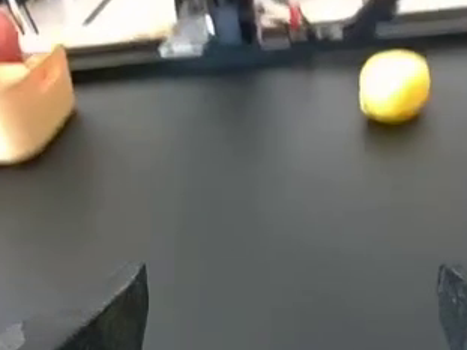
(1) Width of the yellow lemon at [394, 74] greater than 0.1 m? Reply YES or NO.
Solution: NO.
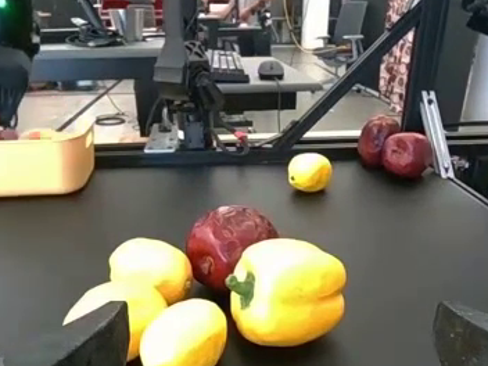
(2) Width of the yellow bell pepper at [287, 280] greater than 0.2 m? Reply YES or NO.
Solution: NO.
